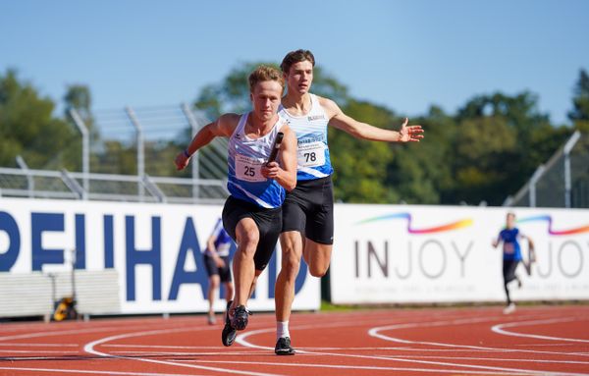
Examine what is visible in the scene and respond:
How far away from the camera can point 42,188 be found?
936 inches

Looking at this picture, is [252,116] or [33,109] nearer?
[252,116]

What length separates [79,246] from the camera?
20.8m

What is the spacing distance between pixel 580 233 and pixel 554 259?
1.16 m

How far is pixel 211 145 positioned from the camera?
96.2 ft

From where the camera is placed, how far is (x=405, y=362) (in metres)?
9.13

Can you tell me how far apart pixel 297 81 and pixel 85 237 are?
11702 millimetres

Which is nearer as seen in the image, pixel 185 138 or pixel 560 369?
pixel 560 369

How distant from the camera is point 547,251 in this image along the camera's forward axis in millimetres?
29047

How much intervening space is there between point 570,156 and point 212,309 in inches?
527

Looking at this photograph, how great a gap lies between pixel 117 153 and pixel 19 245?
11.1 meters

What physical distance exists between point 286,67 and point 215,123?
84 centimetres

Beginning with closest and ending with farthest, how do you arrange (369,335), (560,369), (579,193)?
1. (560,369)
2. (369,335)
3. (579,193)

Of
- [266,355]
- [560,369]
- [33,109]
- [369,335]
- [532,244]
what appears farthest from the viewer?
[33,109]

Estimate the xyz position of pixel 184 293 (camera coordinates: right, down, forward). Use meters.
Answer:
(-2.17, 2.06, 22.22)

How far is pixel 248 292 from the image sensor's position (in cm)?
958

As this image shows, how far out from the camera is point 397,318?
2012 cm

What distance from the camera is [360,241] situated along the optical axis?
25.7 m

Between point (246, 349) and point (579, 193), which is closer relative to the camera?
point (246, 349)

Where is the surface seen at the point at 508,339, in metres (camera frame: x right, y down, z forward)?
(2.42, 1.71, 12.79)

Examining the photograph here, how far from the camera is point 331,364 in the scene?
900 centimetres

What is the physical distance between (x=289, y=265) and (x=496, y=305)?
19135 mm

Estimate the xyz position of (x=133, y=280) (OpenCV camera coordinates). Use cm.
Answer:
(-306, 175, 2145)
